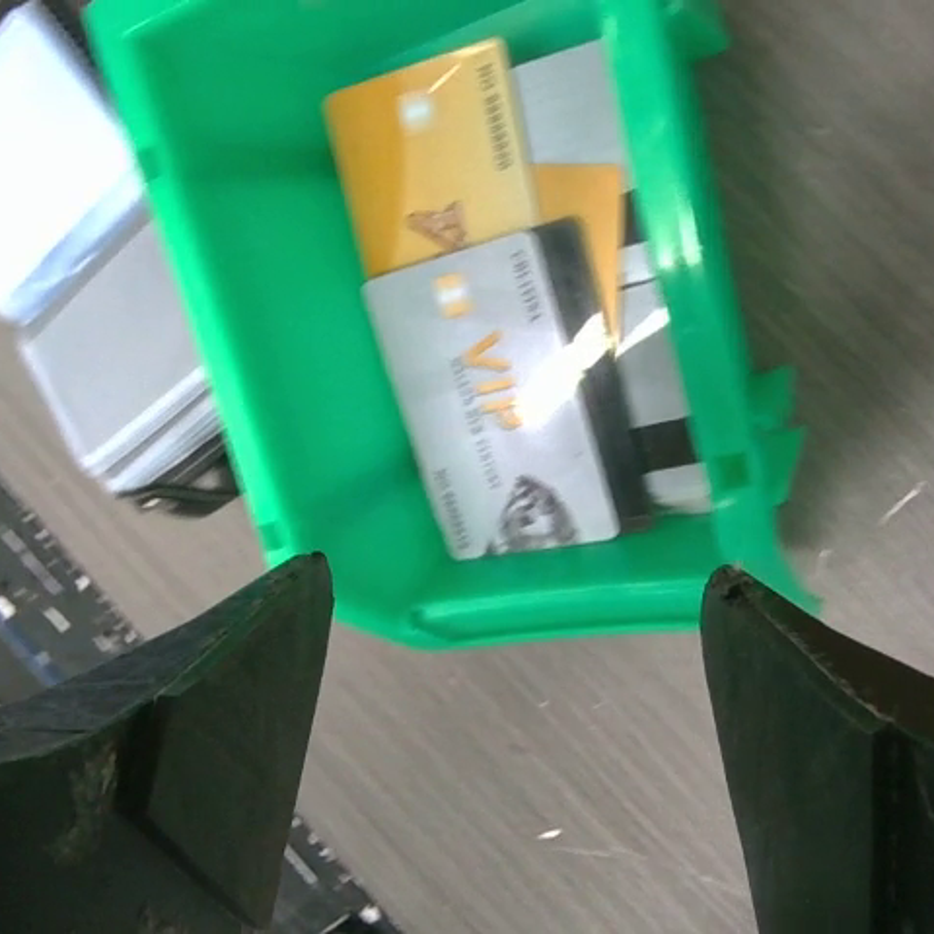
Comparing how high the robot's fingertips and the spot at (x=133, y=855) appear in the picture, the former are higher.
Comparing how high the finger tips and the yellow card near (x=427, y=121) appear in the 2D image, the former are lower.
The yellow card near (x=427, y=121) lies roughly 131 mm from the fingertips.
